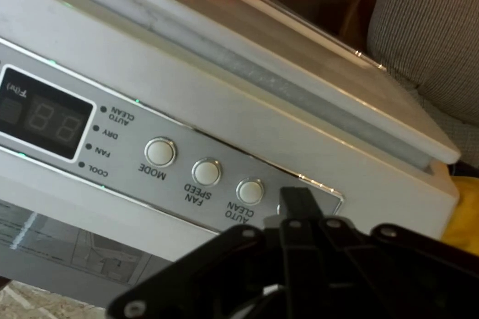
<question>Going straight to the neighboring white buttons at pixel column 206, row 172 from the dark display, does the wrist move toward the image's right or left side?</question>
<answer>Right</answer>
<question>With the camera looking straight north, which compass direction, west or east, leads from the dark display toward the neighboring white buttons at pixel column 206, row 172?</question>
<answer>East</answer>
